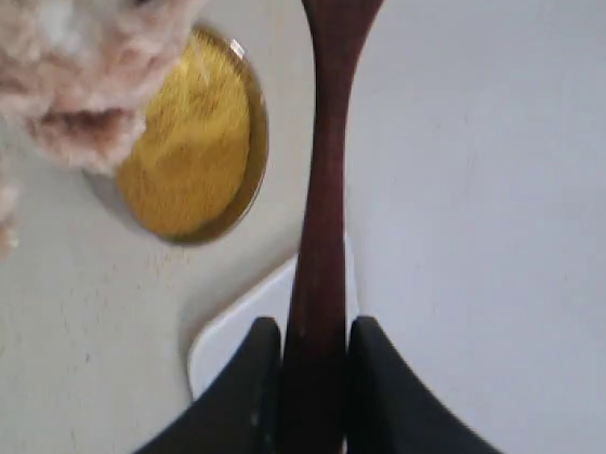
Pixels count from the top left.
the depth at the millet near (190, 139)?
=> 0.374 m
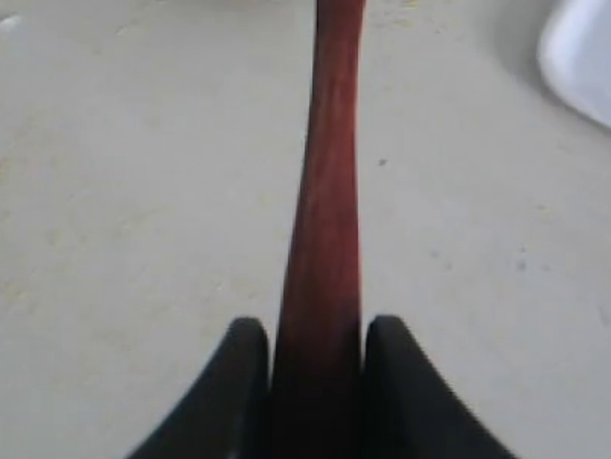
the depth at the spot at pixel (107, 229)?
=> 0.342 m
